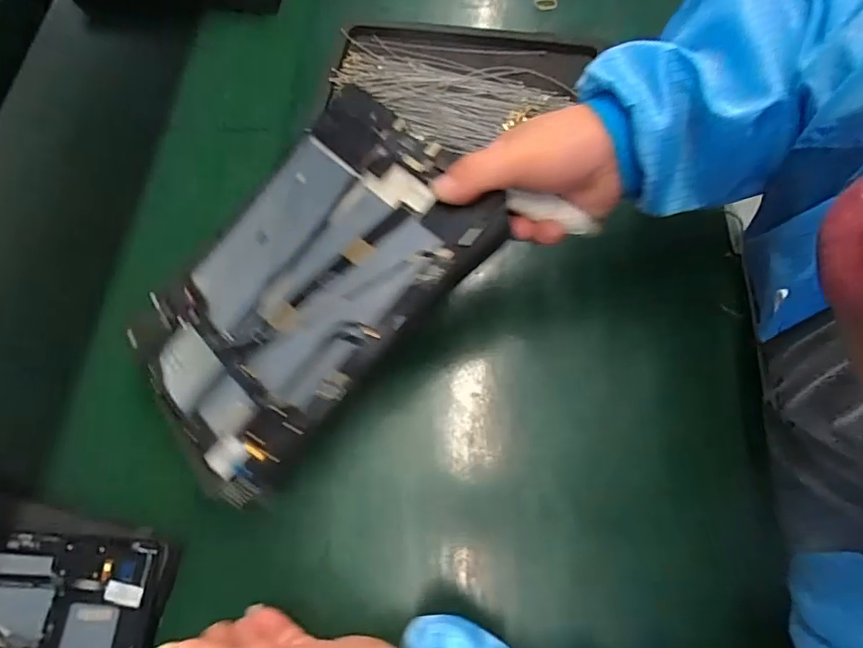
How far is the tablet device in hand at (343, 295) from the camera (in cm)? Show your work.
Edge pixels: (451, 155), (179, 436)
True size ≈ 24.8 cm
Size in pixels = √((451 − 179)² + (436 − 155)²) = 391 px
Focal length ≈ 520 px
Distance = focal length × true size ÷ size in pixels = 520 × 24.8 ÷ 391 = 33.0 cm
